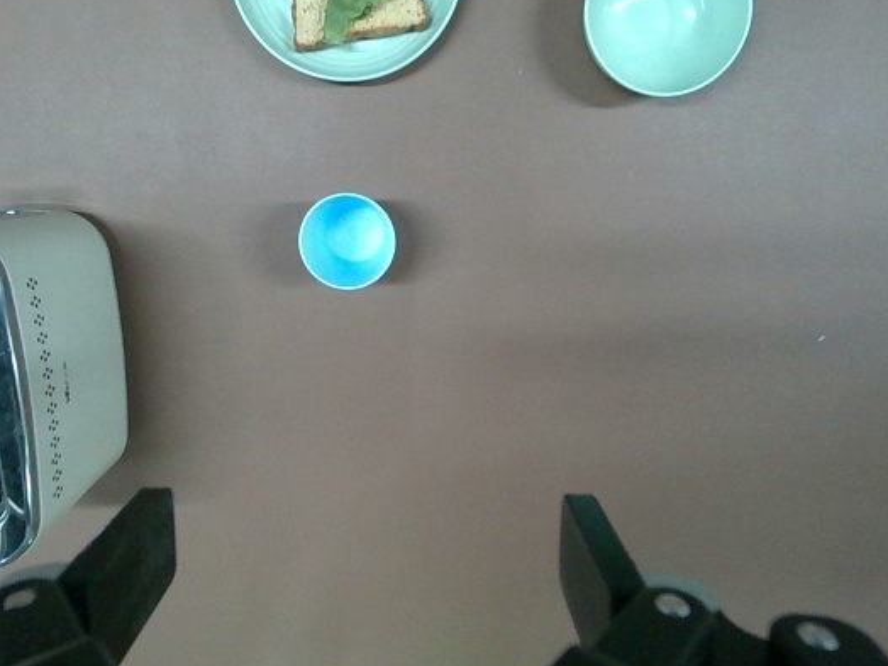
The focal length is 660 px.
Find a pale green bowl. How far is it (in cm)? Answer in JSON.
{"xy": [666, 16], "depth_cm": 56.6}
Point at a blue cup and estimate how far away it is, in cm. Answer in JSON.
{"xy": [346, 233], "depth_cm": 60.1}
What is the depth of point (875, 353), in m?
0.622
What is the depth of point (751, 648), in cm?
10.1
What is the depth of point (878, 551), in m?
0.655
